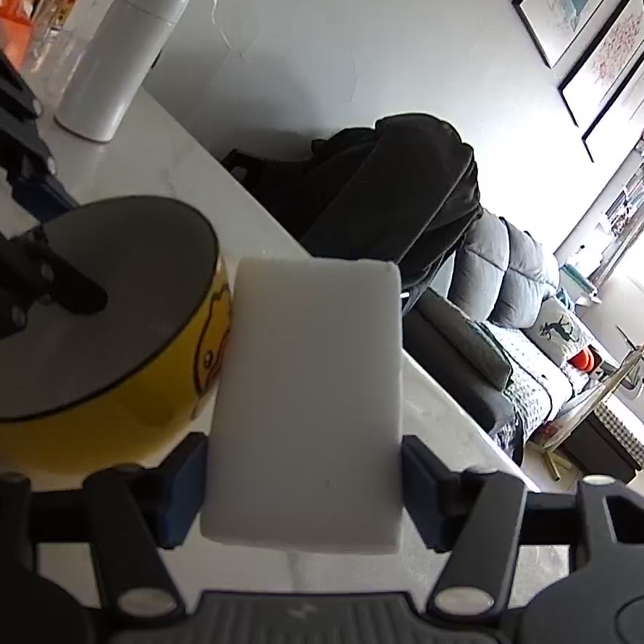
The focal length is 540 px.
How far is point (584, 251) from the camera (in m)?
3.858
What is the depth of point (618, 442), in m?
2.612
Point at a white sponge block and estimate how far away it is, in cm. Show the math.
Position in the image: (305, 426)
Endpoints: (216, 400), (400, 408)
Span in the image = sqrt((400 - 216)^2 + (408 - 400)^2) = 184 px
Real span: about 4.9 cm
Distance = focal length * real span / span in the image = 540 * 4.9 / 184 = 14.4 cm
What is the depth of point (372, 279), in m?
0.160
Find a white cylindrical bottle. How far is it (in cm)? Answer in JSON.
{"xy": [132, 34], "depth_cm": 42.2}
